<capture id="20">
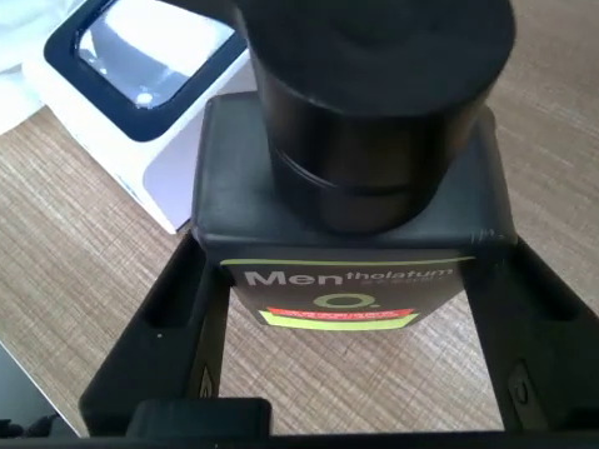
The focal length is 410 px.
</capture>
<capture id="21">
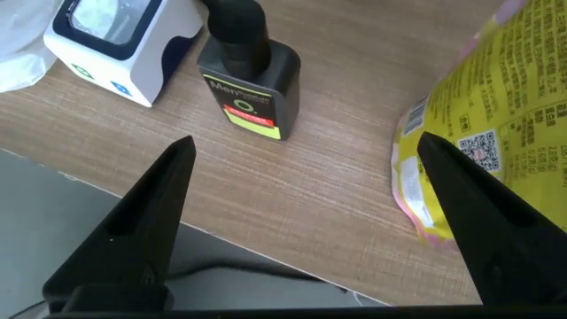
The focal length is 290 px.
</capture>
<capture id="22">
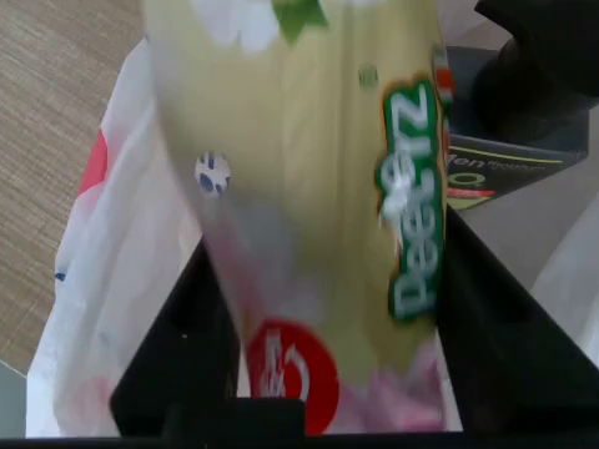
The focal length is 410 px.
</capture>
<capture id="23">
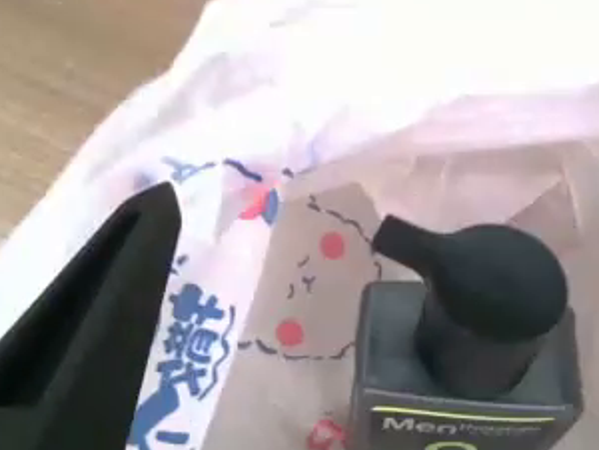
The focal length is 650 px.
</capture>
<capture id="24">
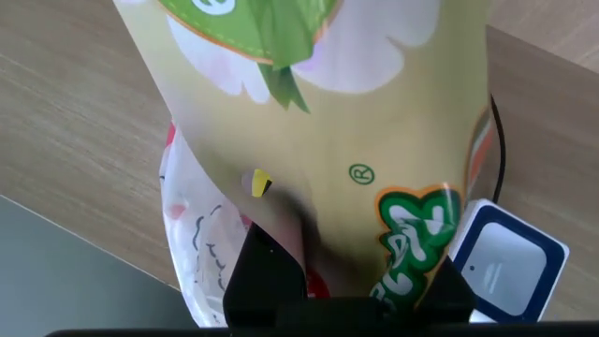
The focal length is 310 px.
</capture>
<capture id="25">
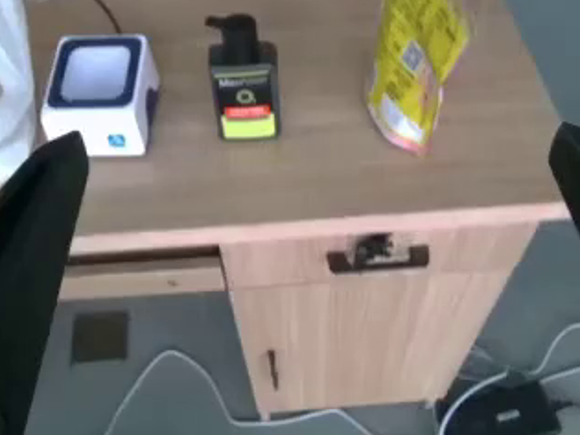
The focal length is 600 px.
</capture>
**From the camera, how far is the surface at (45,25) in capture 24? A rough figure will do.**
0.34 meters

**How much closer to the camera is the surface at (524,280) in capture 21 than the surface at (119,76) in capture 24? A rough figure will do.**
0.26 meters

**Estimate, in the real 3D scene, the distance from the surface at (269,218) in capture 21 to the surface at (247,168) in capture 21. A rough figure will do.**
0.05 meters

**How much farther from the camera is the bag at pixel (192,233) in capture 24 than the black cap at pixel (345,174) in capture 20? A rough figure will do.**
0.08 meters

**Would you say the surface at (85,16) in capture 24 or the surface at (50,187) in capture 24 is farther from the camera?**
The surface at (85,16) in capture 24

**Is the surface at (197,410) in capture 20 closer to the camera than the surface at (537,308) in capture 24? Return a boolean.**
True

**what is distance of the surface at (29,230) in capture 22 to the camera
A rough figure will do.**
0.19 meters

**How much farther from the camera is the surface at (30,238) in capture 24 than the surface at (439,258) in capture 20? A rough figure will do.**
0.21 meters

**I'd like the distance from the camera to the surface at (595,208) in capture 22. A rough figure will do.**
0.21 meters

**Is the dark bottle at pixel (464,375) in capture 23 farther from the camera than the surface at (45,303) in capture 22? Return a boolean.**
False

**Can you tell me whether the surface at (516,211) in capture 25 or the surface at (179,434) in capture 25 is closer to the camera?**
The surface at (516,211) in capture 25

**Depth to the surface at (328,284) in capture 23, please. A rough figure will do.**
0.27 meters

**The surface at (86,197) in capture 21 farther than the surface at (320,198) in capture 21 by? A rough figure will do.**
0.73 meters

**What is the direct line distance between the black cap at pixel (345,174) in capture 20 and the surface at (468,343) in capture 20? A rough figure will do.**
0.13 meters

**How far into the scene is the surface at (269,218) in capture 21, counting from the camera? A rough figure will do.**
0.25 meters

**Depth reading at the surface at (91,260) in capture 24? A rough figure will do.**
0.29 meters

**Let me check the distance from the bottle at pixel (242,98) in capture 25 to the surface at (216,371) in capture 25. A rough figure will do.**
0.74 meters

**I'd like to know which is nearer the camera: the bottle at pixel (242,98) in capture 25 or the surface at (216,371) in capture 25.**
The bottle at pixel (242,98) in capture 25

